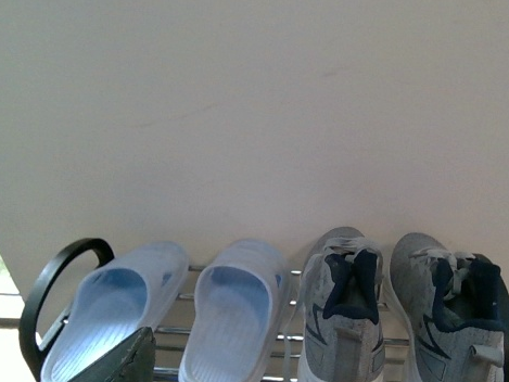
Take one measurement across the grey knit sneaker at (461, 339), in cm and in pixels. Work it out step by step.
True span ≈ 8.1 cm
Edge pixels: (410, 339), (503, 339)
Span in pixels = 503 − 410 = 93 px
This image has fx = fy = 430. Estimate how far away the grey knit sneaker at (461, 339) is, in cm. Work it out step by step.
Depth = focal length × true span / span in pixels = 430 × 8.1 / 93 = 37.5 cm
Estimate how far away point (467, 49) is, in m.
0.453
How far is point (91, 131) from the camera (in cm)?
52.9
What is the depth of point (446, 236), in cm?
56.3
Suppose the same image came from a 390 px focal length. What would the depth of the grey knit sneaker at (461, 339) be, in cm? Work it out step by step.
Depth = focal length × true span / span in pixels = 390 × 8.1 / 93 = 34.0 cm
